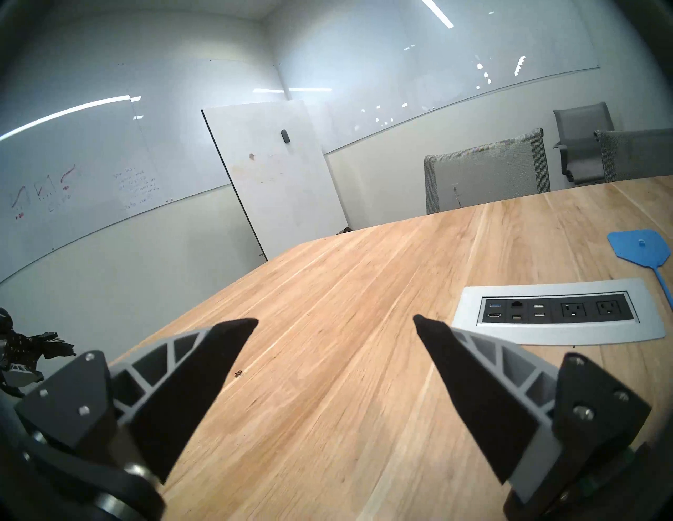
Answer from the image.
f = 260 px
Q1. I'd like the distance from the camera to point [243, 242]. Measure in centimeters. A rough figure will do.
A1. 230 cm

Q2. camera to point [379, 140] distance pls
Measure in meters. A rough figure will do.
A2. 2.55 m

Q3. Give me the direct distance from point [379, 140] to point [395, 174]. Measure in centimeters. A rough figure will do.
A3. 38 cm

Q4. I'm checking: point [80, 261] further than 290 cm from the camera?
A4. no

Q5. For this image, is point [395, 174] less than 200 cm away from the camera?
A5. no

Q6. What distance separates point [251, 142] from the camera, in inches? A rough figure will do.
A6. 83 in

